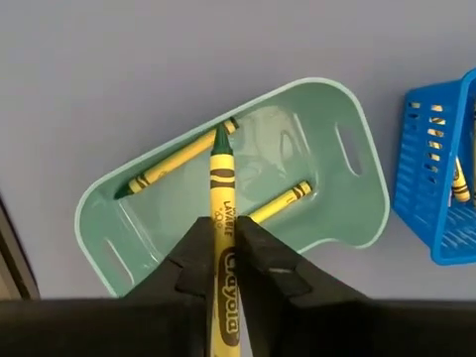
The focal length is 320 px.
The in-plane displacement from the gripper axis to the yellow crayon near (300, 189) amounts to 5.9 centimetres right and 3.0 centimetres down.
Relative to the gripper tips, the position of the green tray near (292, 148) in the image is higher.
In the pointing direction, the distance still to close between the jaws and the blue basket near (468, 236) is 8.7 centimetres.
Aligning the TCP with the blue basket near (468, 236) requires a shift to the right.
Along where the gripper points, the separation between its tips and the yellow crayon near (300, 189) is 10.9 centimetres.
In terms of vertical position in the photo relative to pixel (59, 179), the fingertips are further down.
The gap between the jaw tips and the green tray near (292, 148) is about 12.9 centimetres.
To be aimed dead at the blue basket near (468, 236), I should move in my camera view down.
